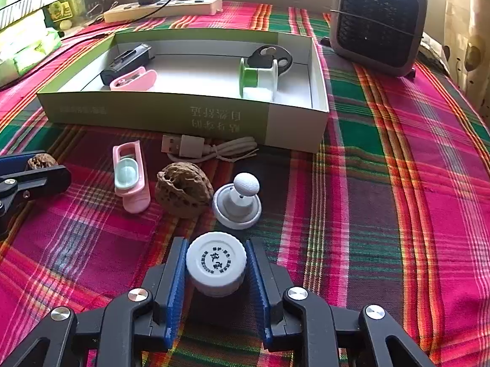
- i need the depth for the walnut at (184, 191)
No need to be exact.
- approximately 5 inches
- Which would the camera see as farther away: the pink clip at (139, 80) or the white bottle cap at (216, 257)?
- the pink clip
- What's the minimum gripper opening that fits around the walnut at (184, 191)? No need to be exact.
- approximately 1 inch
